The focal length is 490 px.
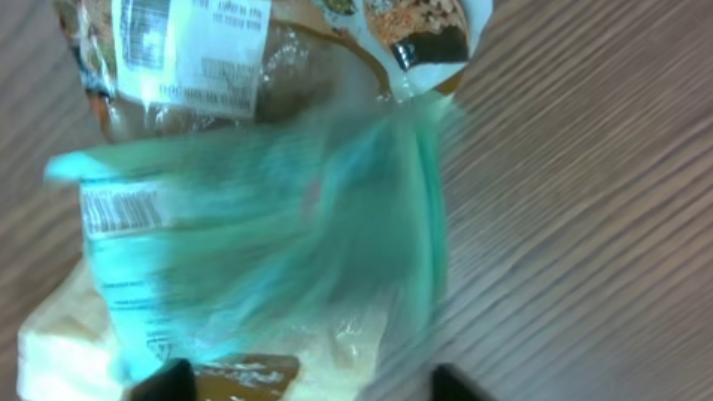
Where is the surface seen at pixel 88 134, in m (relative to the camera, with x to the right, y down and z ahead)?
(-0.107, -0.026, 0.185)

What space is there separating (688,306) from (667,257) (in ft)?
0.120

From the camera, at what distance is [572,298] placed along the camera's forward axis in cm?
25.6

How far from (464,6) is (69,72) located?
15.5cm

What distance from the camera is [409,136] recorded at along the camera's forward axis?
0.202m

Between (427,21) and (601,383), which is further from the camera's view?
(601,383)

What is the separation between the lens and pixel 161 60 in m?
0.160

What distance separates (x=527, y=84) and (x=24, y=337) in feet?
0.755

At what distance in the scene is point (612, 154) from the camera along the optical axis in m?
0.233

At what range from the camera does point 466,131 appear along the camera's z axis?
0.216 m

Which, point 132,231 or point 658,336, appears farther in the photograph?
point 658,336

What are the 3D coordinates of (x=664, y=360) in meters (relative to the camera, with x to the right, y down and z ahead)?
(0.171, 0.089, 0.282)

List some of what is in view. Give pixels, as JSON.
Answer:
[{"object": "white barcode label", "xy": [179, 32]}]

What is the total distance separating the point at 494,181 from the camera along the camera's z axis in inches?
8.90

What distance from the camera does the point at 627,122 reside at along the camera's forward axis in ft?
0.751

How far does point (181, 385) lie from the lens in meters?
0.082

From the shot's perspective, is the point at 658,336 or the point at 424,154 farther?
the point at 658,336

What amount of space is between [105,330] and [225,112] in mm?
98
